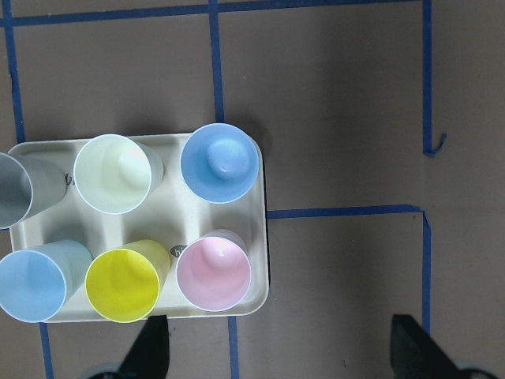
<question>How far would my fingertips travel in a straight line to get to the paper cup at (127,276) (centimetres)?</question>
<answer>31.3 cm</answer>
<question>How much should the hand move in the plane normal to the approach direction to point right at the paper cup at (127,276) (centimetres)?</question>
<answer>16.2 cm left; 7.2 cm down</answer>
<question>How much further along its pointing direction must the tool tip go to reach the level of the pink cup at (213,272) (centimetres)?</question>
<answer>27.4 cm</answer>
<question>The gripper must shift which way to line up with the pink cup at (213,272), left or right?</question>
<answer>Left</answer>
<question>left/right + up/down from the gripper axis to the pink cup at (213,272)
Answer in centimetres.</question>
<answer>6.4 cm left; 7.1 cm down</answer>
